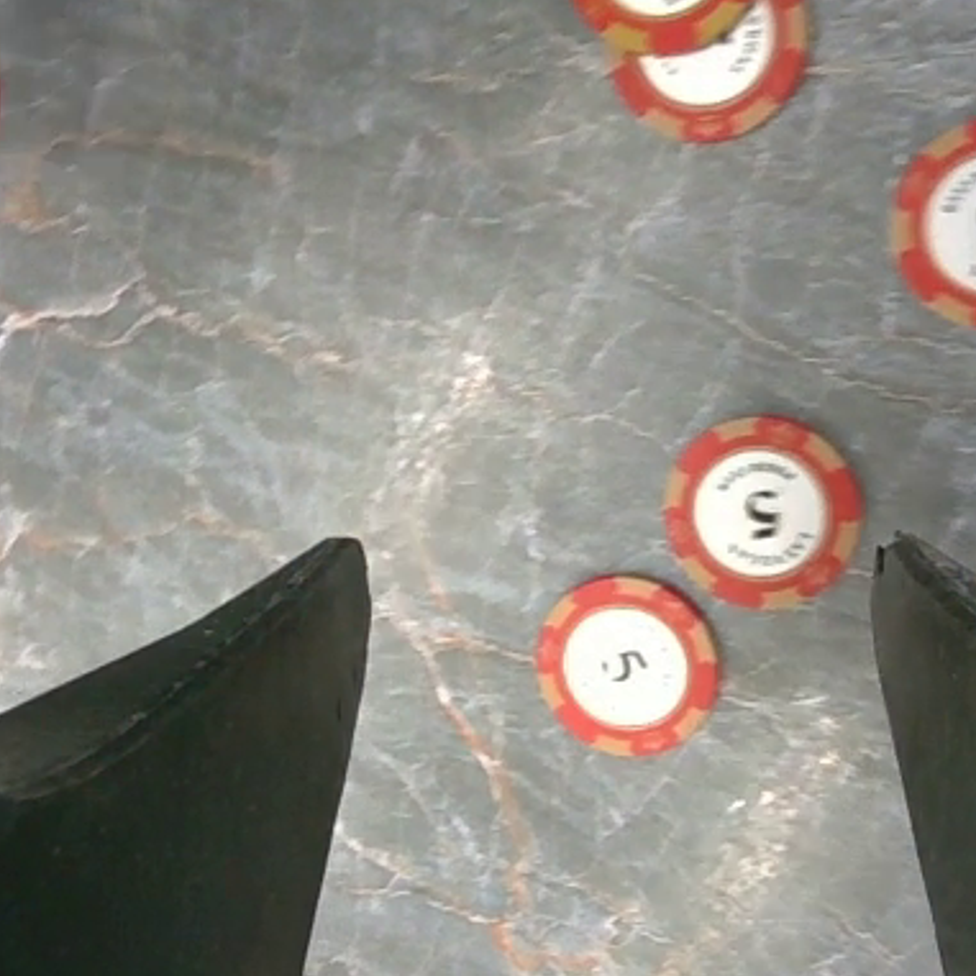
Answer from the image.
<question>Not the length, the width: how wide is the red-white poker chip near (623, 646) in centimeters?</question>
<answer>4.0 cm</answer>
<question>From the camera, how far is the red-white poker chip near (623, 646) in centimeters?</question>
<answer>23.6 cm</answer>
